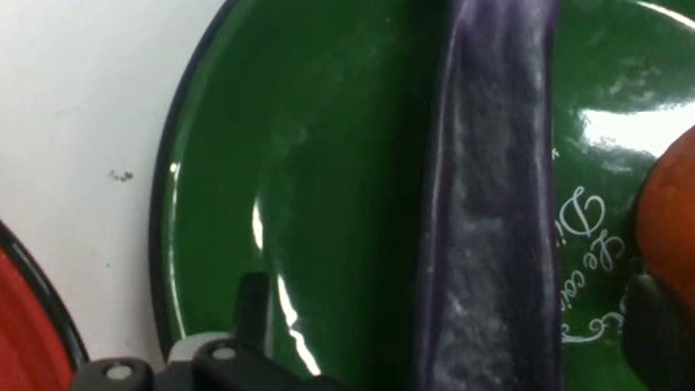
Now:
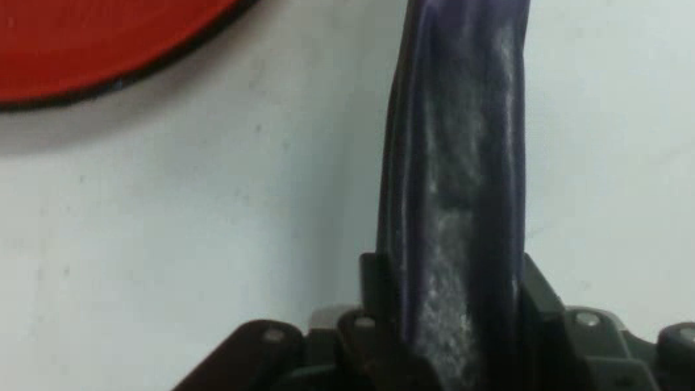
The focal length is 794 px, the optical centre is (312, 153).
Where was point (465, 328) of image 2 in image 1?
moved
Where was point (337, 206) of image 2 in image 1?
out of view
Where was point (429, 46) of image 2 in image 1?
moved
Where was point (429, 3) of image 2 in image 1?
moved
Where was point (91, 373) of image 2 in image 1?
out of view
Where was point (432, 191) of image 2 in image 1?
moved
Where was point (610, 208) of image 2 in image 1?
out of view
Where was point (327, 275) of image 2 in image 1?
out of view
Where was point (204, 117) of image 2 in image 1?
out of view
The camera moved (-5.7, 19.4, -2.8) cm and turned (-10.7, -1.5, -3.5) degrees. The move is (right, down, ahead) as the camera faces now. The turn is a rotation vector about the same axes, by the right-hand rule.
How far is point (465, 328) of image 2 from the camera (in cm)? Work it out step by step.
Same point in image 1: it moved, so can't triangulate
Depth ≈ 15.8 cm
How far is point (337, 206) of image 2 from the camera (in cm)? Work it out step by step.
Same point in image 1: out of view, so can't triangulate
Depth ≈ 26.4 cm
